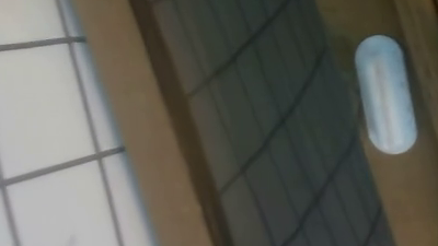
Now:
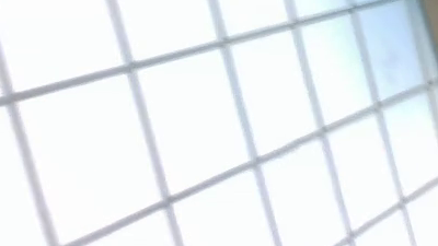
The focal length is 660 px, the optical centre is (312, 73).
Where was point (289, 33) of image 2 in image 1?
out of view
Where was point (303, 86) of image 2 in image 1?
out of view
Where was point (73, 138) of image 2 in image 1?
out of view
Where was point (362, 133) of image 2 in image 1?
out of view
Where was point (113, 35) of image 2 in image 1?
out of view
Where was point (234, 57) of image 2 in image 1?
out of view
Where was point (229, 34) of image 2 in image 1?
out of view
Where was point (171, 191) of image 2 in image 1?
out of view
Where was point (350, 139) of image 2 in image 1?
out of view
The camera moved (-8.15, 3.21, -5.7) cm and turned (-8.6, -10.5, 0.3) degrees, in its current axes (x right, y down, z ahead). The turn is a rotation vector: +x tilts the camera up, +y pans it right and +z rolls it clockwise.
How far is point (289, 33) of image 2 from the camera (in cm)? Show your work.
In image 1: out of view, so can't triangulate
Depth ≈ 27.6 cm
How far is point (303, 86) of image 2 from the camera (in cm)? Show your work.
In image 1: out of view, so can't triangulate
Depth ≈ 27.8 cm
